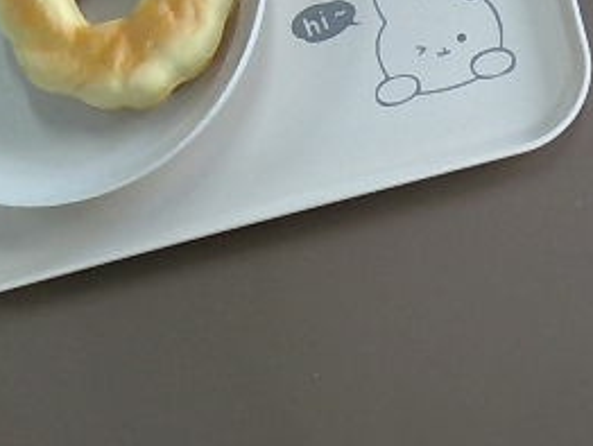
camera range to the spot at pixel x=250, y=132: 0.457 m
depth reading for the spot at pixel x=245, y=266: 0.453 m
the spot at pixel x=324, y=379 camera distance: 0.437 m
